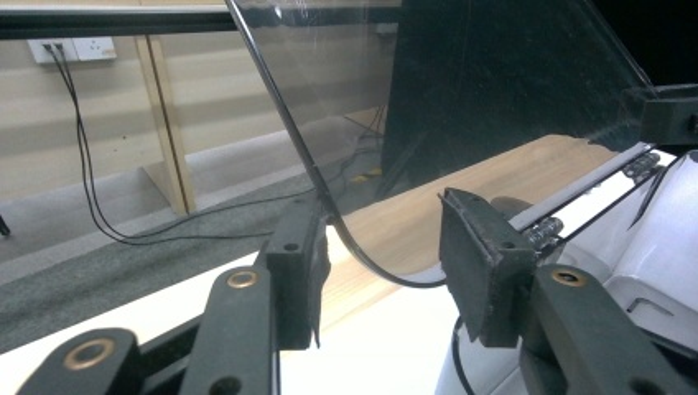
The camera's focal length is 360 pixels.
> whats closer to the camera point (397,255) or point (611,122)
Point (397,255).
> From the camera, how far is point (116,249)? (in centimeters)
Around 118.1 cm.
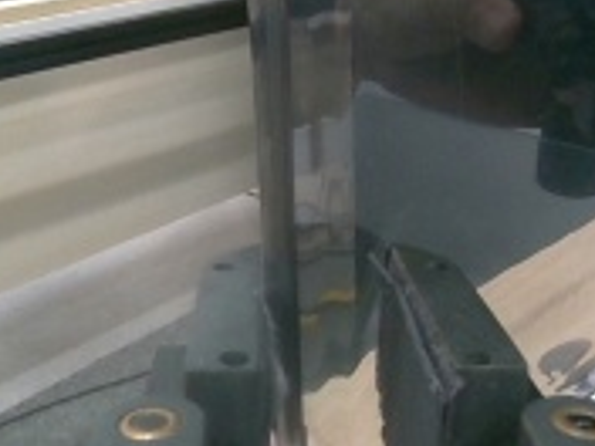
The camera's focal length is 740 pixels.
> whats closer to the camera point (579,376) or point (471,8)
Point (471,8).
> From the camera, how far is point (495,434)? (in centimeters)
Around 7.7 cm.
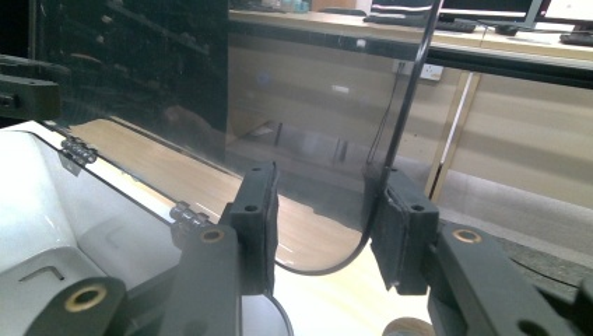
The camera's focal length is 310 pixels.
> whats closer to the camera point (379,224) or point (189,219)
Point (379,224).
> From the camera, how far is point (445,59)? (in centimeters)
Around 75.6 cm.
